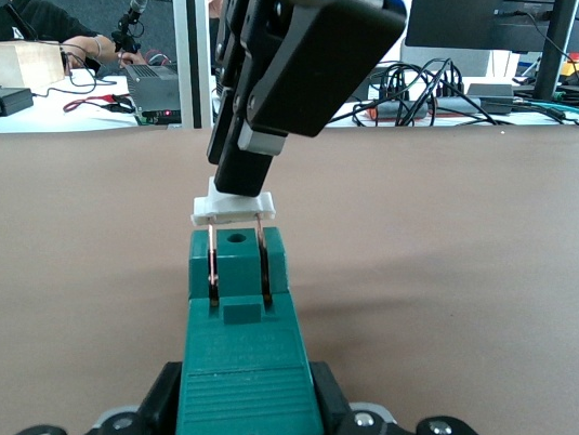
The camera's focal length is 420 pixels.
When you look at this photo, can you tell me which of the two, the point at (x=501, y=425) or the point at (x=367, y=303), is positioned farther away from the camera that took it?
Answer: the point at (x=367, y=303)
Depth of the point at (x=214, y=228) from the viewer? (in centimetres) Roughly is fine.
Answer: 20 cm
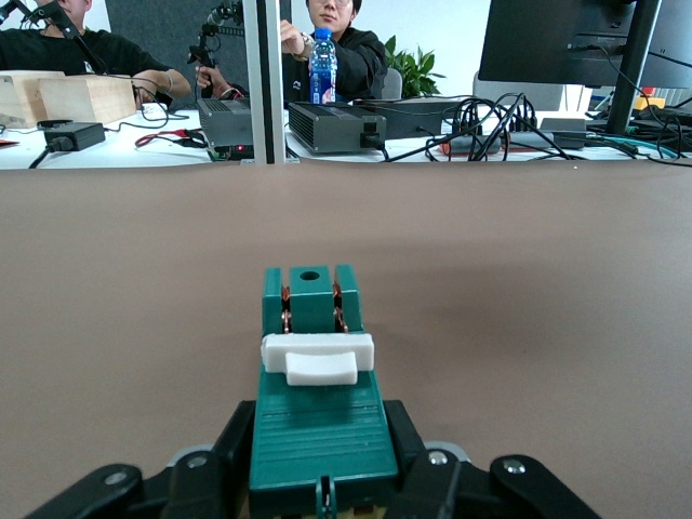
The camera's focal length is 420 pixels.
When you look at this photo, can you tell me which of the two, the point at (x=295, y=341) or the point at (x=579, y=355), is positioned farther away from the camera that took it?
Answer: the point at (x=579, y=355)
Depth of the point at (x=228, y=280) from the viewer? (in centimetres) Roughly is fine.
Answer: 27 cm
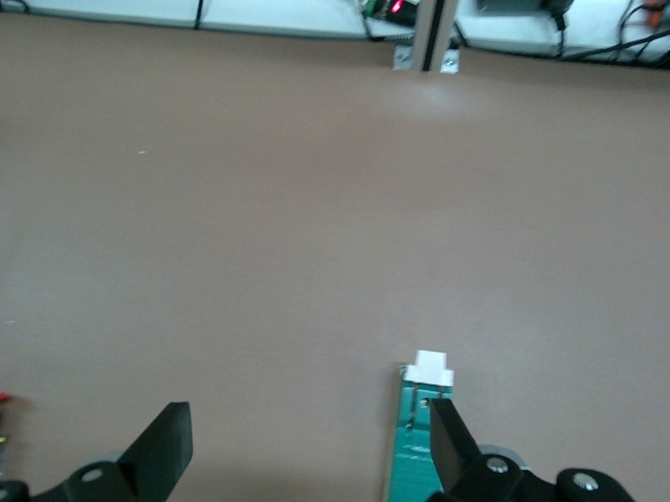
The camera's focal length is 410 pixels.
When you look at this photo, can you tell me which of the two, the point at (x=419, y=482) or the point at (x=155, y=369), is positioned farther away from the camera that took it?
Answer: the point at (x=155, y=369)
Depth of the point at (x=232, y=190) from the viewer? (in centimetres) Roughly is fine.
Answer: 45 cm
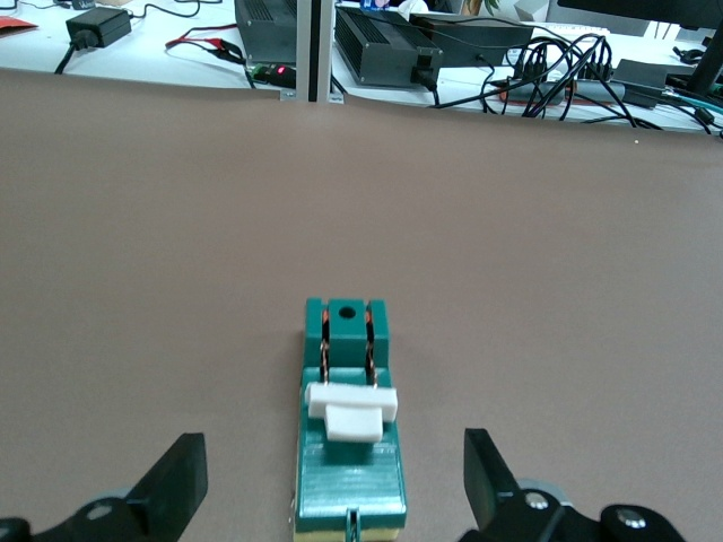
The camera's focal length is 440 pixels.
When you look at this photo, can you tell me which of the two, the point at (x=242, y=373) or the point at (x=546, y=198), is positioned farther away from the camera that took it?
Answer: the point at (x=546, y=198)
Depth of the point at (x=166, y=391) from the viewer? (in centimetres) Roughly is fine.
Answer: 22 cm
